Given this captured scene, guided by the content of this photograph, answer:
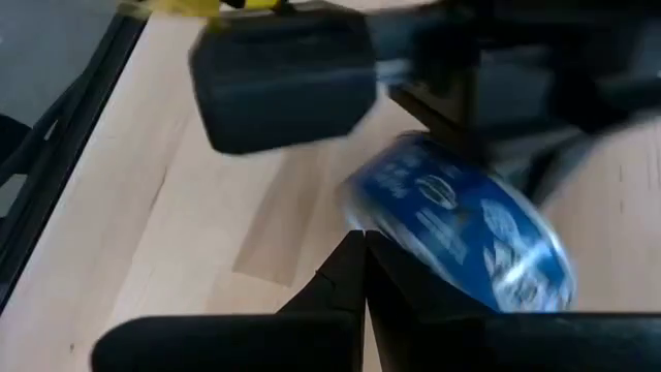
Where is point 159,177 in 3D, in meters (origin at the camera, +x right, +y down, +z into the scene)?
(-0.097, -0.005, 0.183)

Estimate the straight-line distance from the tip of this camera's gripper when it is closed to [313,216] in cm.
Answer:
7.2

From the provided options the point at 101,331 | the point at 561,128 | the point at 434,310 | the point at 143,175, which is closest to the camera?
the point at 434,310

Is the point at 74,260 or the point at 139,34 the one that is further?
the point at 139,34

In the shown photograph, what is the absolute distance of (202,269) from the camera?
169 mm

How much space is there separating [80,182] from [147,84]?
6.7cm

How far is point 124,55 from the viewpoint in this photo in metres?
0.20

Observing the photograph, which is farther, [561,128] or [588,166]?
[588,166]

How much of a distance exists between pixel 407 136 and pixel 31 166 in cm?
20.2

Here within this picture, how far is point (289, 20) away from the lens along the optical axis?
61mm

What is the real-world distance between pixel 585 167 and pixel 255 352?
0.21m

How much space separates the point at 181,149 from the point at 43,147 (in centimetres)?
7.7

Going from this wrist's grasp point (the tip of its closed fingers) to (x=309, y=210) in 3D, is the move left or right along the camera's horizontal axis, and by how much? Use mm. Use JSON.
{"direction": "left", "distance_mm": 25}

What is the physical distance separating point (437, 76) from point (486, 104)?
14 millimetres

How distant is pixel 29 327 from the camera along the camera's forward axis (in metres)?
0.16

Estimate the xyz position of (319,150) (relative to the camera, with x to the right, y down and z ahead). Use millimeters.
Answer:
(-10, -20, 188)

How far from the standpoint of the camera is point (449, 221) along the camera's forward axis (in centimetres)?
9.1

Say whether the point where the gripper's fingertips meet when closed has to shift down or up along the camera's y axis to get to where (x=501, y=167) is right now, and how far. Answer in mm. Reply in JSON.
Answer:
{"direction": "up", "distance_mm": 24}

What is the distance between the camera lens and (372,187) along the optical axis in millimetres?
105

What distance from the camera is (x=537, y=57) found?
0.07 m

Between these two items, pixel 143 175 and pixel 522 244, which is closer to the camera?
pixel 522 244

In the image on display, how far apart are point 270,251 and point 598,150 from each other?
190mm

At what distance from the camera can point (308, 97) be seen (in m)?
0.06

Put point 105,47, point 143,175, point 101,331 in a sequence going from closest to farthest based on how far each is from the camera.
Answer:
1. point 101,331
2. point 143,175
3. point 105,47

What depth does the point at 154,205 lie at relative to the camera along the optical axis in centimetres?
17.8

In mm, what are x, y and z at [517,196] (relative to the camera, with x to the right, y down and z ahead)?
(50, 3, 92)

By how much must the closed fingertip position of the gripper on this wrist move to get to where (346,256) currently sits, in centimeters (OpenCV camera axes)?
(-0.8, -0.1, -2.5)
